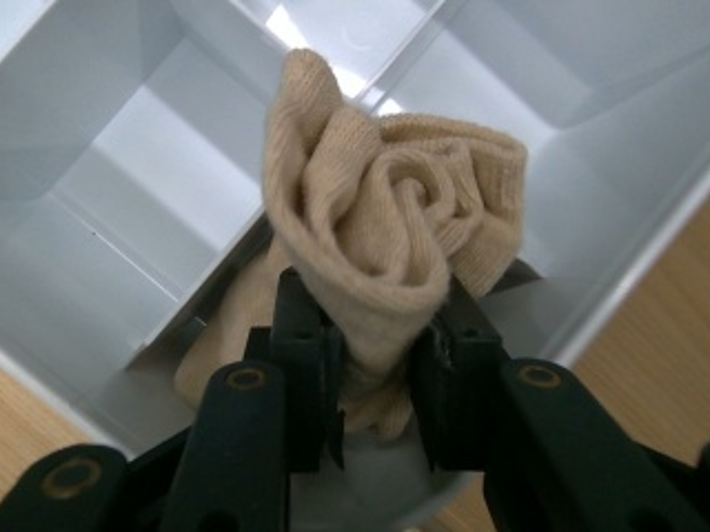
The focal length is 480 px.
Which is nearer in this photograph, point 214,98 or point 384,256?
point 384,256

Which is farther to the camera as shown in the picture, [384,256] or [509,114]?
[509,114]

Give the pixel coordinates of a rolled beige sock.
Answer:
(396, 222)

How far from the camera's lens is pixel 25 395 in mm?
152

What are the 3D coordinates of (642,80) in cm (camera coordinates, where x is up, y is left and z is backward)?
(5.5, -8.4, -14.8)

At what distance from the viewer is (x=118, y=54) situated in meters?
0.127

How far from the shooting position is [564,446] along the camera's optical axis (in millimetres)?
54

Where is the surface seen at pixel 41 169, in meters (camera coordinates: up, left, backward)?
(0.028, 0.092, -0.134)

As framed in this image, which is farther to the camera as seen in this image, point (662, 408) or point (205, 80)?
point (662, 408)

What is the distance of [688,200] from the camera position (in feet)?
0.305

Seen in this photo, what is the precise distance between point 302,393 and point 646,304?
0.502 feet

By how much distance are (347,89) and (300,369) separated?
0.380 feet

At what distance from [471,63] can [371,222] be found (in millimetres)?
113

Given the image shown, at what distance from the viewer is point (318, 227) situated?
0.243 feet

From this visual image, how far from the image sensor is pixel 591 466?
0.169 ft

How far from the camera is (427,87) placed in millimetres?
163

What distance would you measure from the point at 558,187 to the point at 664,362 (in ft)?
0.257

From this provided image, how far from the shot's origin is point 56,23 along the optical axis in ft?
0.327
